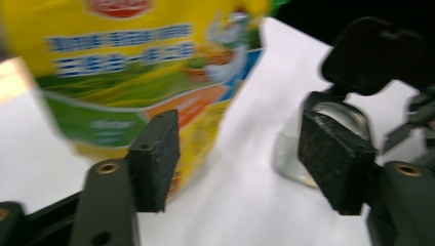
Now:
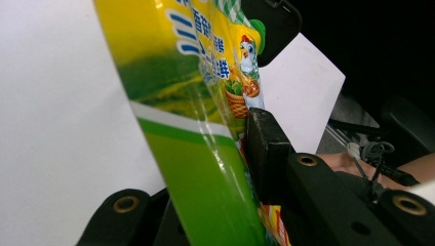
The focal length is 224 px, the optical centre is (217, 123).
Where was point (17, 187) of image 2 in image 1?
out of view
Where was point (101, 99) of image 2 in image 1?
[221, 154]
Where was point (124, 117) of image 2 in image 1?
[245, 167]
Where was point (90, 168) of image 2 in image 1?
[234, 223]
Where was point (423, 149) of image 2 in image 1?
out of view
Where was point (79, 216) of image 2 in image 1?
out of view
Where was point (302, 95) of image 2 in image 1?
[386, 117]
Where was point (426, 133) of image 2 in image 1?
out of view
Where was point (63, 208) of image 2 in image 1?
out of view
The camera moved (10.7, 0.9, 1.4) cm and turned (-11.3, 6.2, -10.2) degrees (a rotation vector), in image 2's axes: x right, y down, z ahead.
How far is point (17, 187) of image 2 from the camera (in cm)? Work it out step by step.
In image 1: out of view, so can't triangulate
Depth by eye ≈ 19.7 cm
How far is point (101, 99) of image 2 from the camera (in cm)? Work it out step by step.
In image 1: (221, 154)
Lens distortion: small
Without the rotation = (221, 154) rotated by (11.3, -6.2, 10.2) degrees = (195, 108)
Disparity in x = 195 - 101 = 94 px
Pixels from centre = 195 - 217 = -22 px
Depth = (focal length · move right - pixels from centre · move ahead) / disparity = (224 · 10.7 - (-22) · 1.4) / 94 = (2396.8 - (-30.8)) / 94 = 2427.6 / 94 = 25.8 cm
